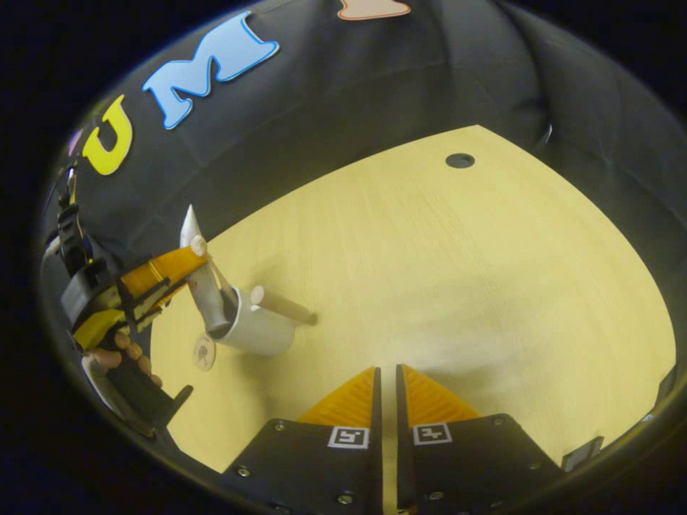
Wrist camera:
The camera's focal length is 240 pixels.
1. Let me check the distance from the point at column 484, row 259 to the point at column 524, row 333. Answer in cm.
11.4 cm
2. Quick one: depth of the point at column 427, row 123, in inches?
17.7 in
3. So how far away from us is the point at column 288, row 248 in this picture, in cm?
42.3 cm
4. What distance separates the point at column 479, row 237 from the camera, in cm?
27.0 cm
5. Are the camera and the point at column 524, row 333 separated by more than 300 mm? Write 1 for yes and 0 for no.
0
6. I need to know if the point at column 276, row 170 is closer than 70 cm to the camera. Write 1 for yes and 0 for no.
1
